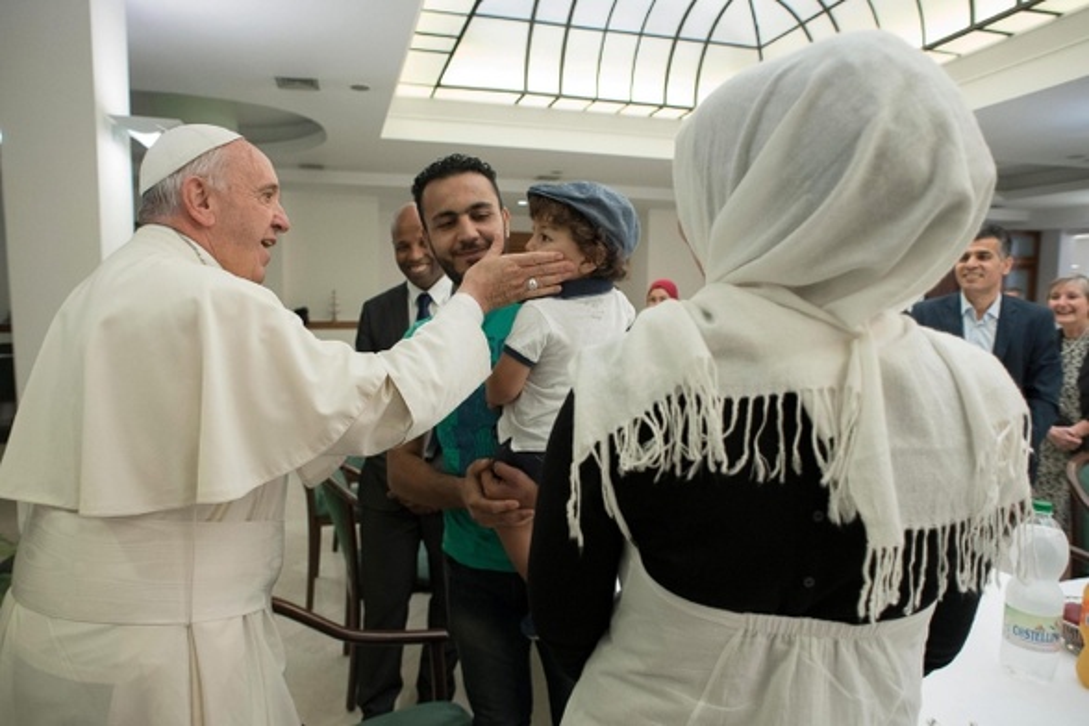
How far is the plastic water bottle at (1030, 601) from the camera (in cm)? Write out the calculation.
Opposite edges: (1042, 500), (1029, 677)
True size ~ 34.0 cm
Size in the image = sqrt((1042 - 1029)**2 + (677 - 500)**2) = 177 px
Focal length ~ 670 px
Depth = focal length * true size / size in the image = 670 * 34.0 / 177 = 128.7 cm
